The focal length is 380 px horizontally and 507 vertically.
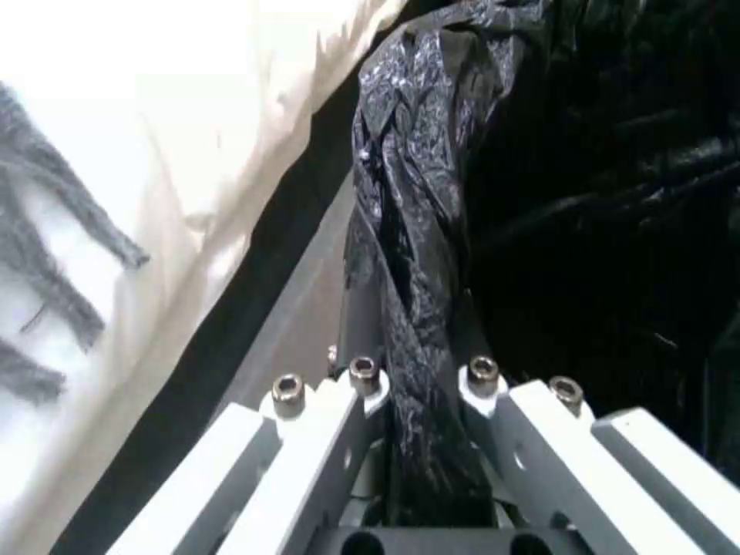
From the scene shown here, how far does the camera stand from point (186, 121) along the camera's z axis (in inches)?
12.71

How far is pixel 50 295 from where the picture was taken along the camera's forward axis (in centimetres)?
23.5

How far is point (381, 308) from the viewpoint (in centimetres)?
11.3

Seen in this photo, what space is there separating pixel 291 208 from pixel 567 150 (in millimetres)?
398

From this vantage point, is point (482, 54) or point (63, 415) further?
point (63, 415)

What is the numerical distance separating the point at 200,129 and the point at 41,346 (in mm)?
176

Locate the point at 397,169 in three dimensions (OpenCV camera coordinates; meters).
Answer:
(0.008, -0.025, 0.115)

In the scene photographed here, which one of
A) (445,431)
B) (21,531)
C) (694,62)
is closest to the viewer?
(445,431)

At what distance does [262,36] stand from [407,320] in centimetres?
37.5

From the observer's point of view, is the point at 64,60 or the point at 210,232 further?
the point at 210,232

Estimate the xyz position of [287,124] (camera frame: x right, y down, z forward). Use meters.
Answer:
(-0.099, -0.136, 0.436)

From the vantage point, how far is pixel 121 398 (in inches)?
11.22

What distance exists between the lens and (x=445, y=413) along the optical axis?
95 mm

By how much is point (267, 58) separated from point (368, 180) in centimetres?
33.8

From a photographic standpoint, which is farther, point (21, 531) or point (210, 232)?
point (210, 232)

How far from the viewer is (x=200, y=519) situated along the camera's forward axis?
6.7cm

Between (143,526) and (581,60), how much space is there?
178mm

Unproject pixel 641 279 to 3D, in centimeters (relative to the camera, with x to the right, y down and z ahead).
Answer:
(14.0, 0.0, 19.3)

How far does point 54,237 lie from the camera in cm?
24.1

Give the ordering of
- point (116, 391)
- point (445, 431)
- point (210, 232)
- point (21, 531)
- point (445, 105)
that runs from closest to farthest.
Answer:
point (445, 431) → point (445, 105) → point (21, 531) → point (116, 391) → point (210, 232)

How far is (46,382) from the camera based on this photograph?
229 mm

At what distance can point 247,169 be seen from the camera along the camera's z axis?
0.385 m

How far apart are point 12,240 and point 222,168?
0.164m
